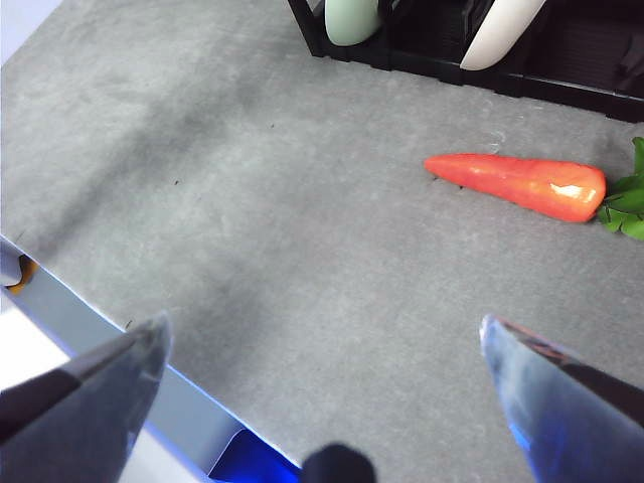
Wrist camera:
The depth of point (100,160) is 544mm.
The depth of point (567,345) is 310mm.
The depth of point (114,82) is 606mm.
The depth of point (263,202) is 441mm.
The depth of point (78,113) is 599mm.
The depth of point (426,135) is 419mm.
